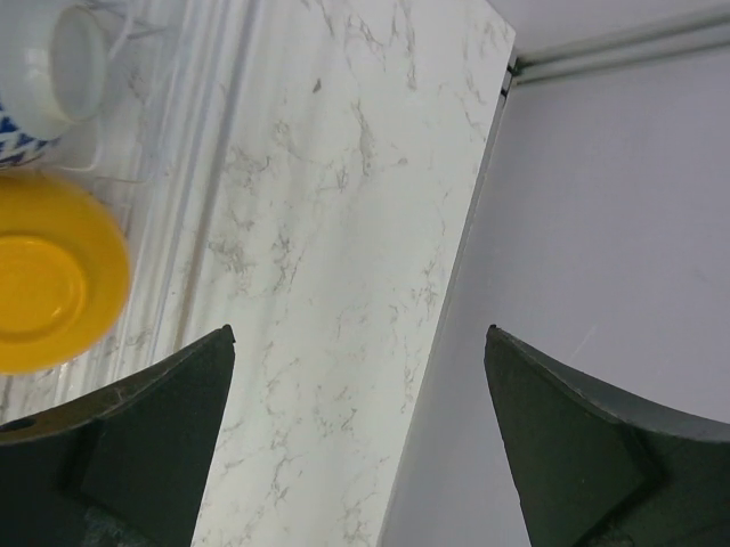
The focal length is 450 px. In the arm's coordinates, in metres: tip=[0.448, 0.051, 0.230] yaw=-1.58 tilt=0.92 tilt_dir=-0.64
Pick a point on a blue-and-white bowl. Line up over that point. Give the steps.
Blue-and-white bowl: at (46, 80)
Where the gripper would land: (173, 266)
Offset right in the picture: about -0.072 m
Offset up in the picture: about 0.091 m
Picture right, in the arm's axes = (cos(yaw), sin(yaw)) = (cos(-1.58), sin(-1.58)) = (-0.009, -1.000)
Picture up, in the arm's axes = (-sin(yaw), cos(yaw)) = (1.000, -0.009)
Move = offset right * picture right + offset up * picture up = -0.072 * (-0.009, -1.000) + 0.091 * (1.000, -0.009) = (0.092, 0.071) m
Goal = tip + move = (0.448, 0.051) + (0.092, 0.071) = (0.540, 0.122) m
Length of the move = sqrt(0.092^2 + 0.071^2) = 0.116 m
Lined up already (within 0.02 m)? 0.116 >= 0.02, so no
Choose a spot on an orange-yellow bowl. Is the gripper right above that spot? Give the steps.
Orange-yellow bowl: at (51, 286)
Where the gripper would land: (173, 266)
Offset right in the picture: about -0.077 m
Offset up in the picture: about 0.006 m (as if seen from straight overhead; perspective puts the point's pixel below the landing spot)
Picture right, in the arm's axes = (cos(yaw), sin(yaw)) = (cos(-1.58), sin(-1.58)) = (-0.009, -1.000)
Picture up, in the arm's axes = (-sin(yaw), cos(yaw)) = (1.000, -0.009)
Move = offset right * picture right + offset up * picture up = -0.077 * (-0.009, -1.000) + 0.006 * (1.000, -0.009) = (0.007, 0.077) m
Goal = tip + move = (0.448, 0.051) + (0.007, 0.077) = (0.455, 0.128) m
Length of the move = sqrt(0.007^2 + 0.077^2) = 0.077 m
Lined up (within 0.02 m)? 0.077 >= 0.02, so no
